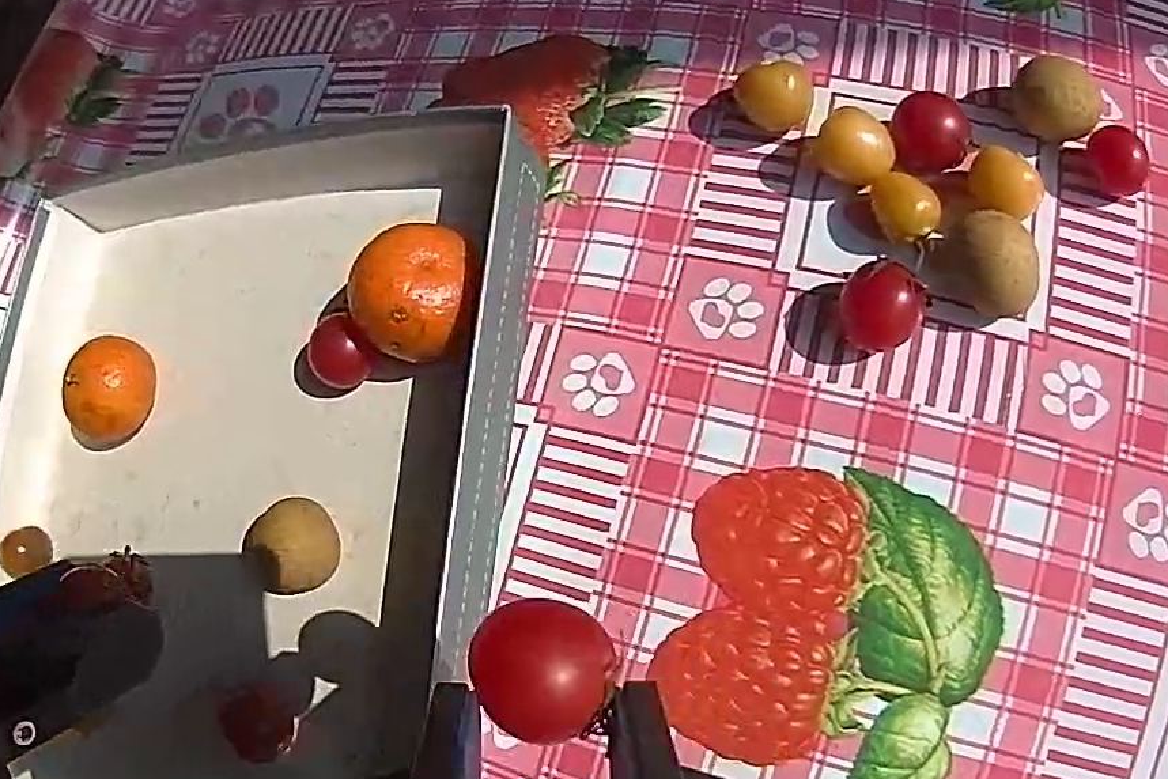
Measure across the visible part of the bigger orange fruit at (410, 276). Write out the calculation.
Real span ~ 3.8 cm
Endpoints: (395, 356), (421, 221)
Span in pixels = sqrt((421 - 395)**2 + (356 - 221)**2) = 137 px
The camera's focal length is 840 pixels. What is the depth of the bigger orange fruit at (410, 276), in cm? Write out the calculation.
Distance from the camera = focal length * real span / span in pixels = 840 * 3.8 / 137 = 23.3 cm
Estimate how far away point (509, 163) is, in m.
0.215
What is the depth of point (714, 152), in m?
0.231
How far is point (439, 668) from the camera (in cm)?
19.7
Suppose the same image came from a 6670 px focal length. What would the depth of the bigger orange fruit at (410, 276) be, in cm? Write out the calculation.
Distance from the camera = focal length * real span / span in pixels = 6670 * 3.8 / 137 = 185.0 cm
